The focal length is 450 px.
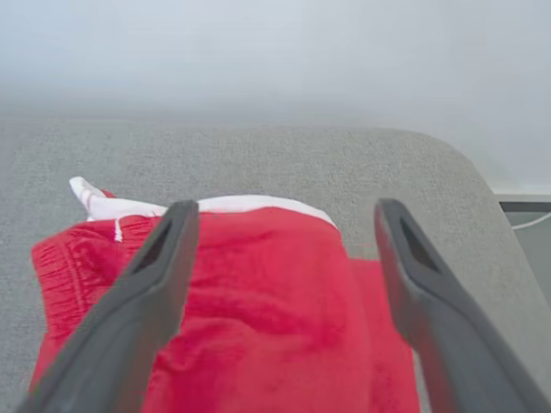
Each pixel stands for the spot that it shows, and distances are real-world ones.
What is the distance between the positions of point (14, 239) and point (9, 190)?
46 millimetres

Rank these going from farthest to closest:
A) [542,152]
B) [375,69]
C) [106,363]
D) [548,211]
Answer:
[548,211] > [542,152] > [375,69] > [106,363]

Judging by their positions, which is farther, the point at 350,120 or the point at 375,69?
the point at 350,120

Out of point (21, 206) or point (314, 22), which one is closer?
point (21, 206)

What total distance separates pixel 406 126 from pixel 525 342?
1.007 feet

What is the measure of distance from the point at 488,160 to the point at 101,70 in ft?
1.68

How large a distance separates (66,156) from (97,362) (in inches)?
12.72

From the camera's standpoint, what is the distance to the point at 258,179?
0.37m

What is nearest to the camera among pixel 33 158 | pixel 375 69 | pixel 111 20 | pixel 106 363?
pixel 106 363

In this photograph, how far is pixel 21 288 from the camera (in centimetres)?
28.2

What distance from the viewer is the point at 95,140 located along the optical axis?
0.37 m

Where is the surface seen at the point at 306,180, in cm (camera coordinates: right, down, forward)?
(2.6, -2.2, 37.6)

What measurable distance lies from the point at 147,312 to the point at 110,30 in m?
0.43

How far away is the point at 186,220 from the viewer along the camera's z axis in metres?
0.10

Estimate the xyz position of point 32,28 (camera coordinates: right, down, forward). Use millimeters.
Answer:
(-240, -175, 432)

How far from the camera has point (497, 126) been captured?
21.68 inches

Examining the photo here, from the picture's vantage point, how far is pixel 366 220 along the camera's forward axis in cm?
35.4

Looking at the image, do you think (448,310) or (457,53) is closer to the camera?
(448,310)

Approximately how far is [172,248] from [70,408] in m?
0.04

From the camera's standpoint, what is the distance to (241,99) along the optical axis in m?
0.51

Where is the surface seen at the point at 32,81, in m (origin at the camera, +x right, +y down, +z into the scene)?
(-0.265, -0.136, 0.483)

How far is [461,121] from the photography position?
544 millimetres

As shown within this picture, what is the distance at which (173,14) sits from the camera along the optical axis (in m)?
0.42
